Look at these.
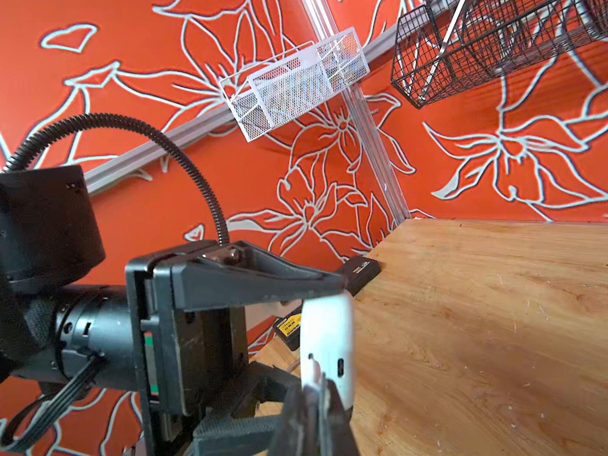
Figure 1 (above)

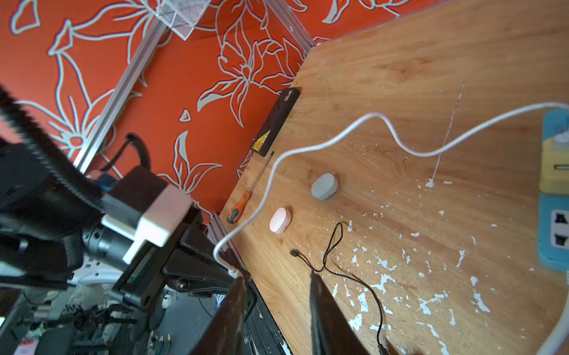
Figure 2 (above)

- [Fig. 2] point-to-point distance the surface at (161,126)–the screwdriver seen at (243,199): 0.34 meters.
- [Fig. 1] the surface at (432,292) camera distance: 0.52 meters.
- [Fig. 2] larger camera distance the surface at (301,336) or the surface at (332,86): The surface at (332,86).
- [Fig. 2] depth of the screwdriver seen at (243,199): 0.65 meters.
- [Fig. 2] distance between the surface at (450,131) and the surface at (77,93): 0.83 meters.
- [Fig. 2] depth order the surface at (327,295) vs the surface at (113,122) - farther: The surface at (113,122).
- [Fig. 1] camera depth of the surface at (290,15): 0.68 meters.
